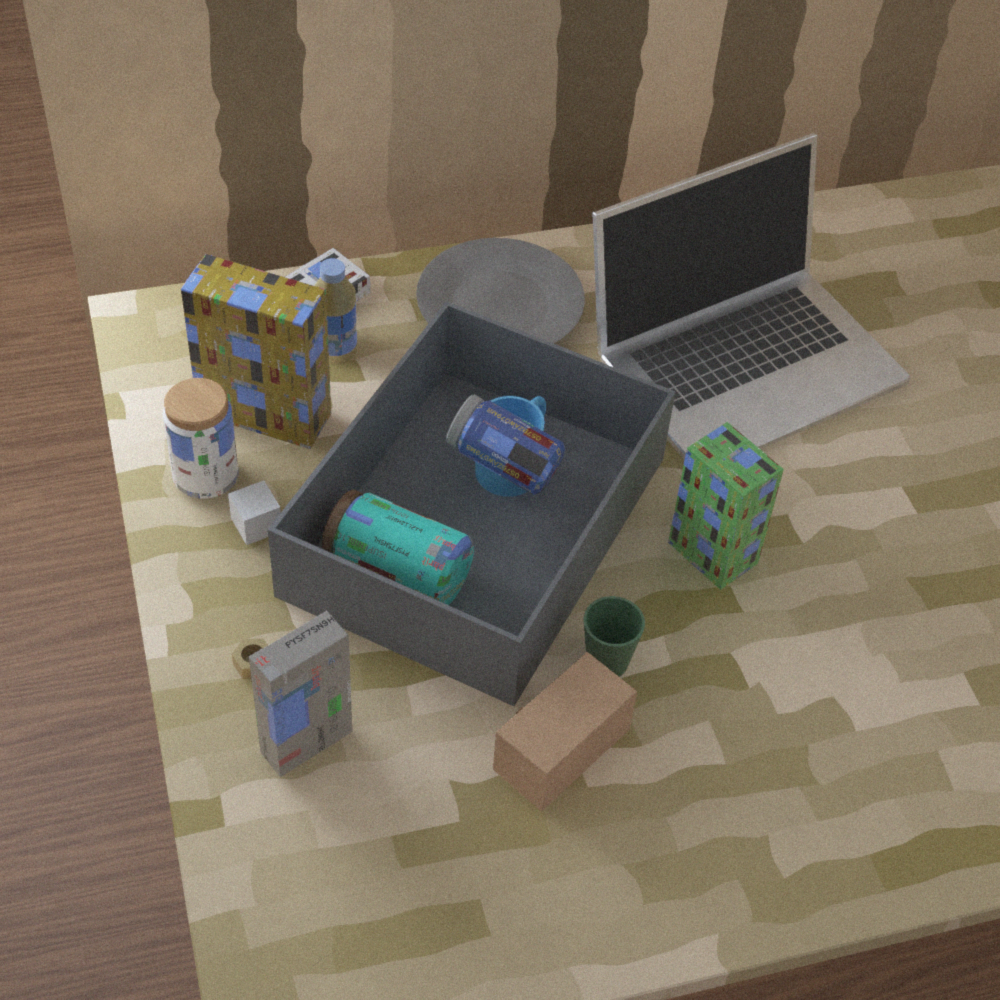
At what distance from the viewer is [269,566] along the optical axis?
6.249ft

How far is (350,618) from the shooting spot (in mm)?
1833

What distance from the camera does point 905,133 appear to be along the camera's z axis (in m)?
2.47

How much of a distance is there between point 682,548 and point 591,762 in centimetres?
30.4

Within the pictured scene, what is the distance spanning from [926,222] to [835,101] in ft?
0.72

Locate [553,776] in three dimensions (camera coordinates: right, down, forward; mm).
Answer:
(53, 276, 1685)

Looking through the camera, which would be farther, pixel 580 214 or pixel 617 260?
pixel 580 214

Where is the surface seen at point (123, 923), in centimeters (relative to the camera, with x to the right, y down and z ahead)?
(-51.5, 57.9, 230.5)

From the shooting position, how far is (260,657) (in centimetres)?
161.3

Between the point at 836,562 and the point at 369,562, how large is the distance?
0.54m

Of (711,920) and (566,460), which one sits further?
(566,460)

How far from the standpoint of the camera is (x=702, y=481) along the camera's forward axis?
1.83 metres

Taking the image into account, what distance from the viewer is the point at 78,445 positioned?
2.85 m

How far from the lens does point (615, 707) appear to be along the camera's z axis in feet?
5.64

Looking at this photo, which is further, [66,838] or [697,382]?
[66,838]

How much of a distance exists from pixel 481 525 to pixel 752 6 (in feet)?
2.66

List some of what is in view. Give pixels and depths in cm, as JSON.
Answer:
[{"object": "box", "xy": [302, 693], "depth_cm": 165.0}]

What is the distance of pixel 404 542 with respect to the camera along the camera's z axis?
71.81 inches
